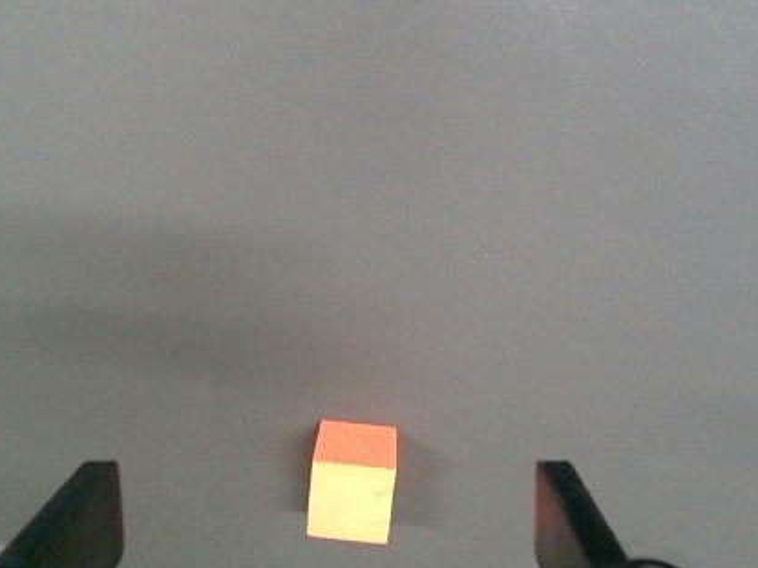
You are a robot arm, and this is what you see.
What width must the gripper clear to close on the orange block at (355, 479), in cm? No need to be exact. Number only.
6
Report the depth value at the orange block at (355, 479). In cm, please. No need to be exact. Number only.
50
